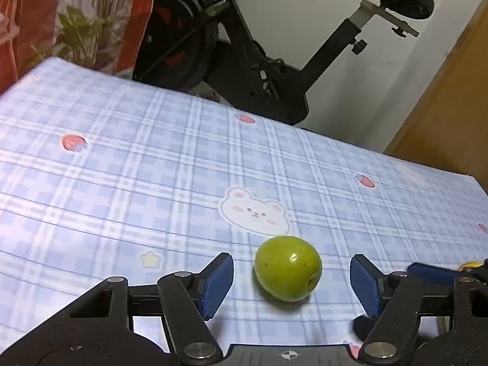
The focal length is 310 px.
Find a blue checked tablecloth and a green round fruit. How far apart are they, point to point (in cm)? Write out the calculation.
Blue checked tablecloth: pixel (132, 173), depth ≈ 24.7 cm
Green round fruit: pixel (289, 268), depth ≈ 19.7 cm
Offset across the image ≈ 15.3 cm
Depth offset = 24.7 - 19.7 = 5.0 cm
Total distance = √(offset across the image² + depth offset²) = √(15.3² + 5.0²) = 16.1 cm
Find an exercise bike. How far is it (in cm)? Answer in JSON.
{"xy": [255, 46], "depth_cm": 78.0}
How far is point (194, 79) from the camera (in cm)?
107.0
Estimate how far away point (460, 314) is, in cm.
6.5
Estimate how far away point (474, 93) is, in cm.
57.4
